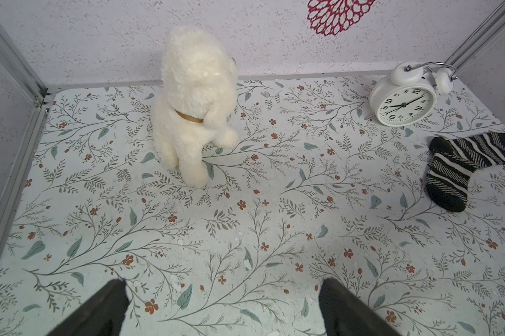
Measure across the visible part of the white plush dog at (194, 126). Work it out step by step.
Actual size: about 23.4 cm
Opposite edges: (193, 27), (195, 186)
Size in pixels = sqrt((195 - 193)^2 + (186 - 27)^2) = 159 px
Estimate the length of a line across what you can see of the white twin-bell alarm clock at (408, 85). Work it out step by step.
Actual size: about 11.3 cm
Opposite edges: (394, 68), (431, 111)
Size in pixels = sqrt((431 - 394)^2 + (111 - 68)^2) = 57 px
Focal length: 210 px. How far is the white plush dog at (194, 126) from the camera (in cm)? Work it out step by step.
Depth = focal length * actual size / size in pixels = 210 * 23.4 / 159 = 30.9 cm
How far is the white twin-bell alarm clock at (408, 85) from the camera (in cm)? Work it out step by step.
Depth = focal length * actual size / size in pixels = 210 * 11.3 / 57 = 41.6 cm
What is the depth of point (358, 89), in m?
0.56
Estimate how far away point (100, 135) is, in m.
0.44
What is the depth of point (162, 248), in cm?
34.4
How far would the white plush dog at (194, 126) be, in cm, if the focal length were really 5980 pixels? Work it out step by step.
Depth = focal length * actual size / size in pixels = 5980 * 23.4 / 159 = 880.1 cm
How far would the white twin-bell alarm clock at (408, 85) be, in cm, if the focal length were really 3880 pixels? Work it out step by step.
Depth = focal length * actual size / size in pixels = 3880 * 11.3 / 57 = 769.2 cm
